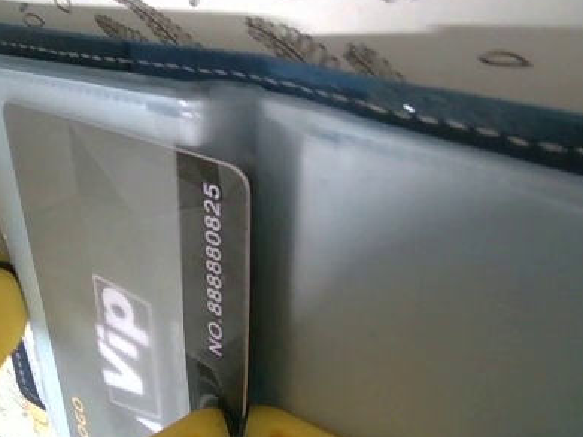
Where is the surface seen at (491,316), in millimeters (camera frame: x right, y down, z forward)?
(23, 11, 70)

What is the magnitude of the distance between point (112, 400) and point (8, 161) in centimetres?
5.1

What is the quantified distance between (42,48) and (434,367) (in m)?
0.087

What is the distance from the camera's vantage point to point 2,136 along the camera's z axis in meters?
0.103

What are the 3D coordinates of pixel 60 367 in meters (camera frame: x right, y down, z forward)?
(-0.050, 0.032, 0.121)

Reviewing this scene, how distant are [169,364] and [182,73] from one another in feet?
0.157

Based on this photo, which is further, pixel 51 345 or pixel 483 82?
pixel 51 345

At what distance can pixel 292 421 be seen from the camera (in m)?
0.085

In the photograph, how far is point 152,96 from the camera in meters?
0.079

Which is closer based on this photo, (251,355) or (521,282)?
(521,282)

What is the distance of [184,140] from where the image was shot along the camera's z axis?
0.078m

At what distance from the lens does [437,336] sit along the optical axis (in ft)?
0.245

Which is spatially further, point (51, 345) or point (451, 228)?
point (51, 345)

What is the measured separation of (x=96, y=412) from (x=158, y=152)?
2.63 inches

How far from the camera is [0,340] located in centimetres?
11.5

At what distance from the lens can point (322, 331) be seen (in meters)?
0.085

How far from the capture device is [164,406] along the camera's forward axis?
0.101 m
